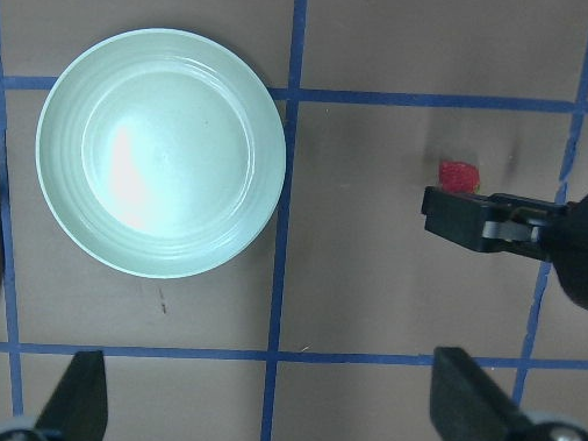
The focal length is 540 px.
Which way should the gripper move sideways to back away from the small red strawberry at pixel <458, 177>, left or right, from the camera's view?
left
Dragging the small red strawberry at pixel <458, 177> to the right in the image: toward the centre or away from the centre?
away from the centre
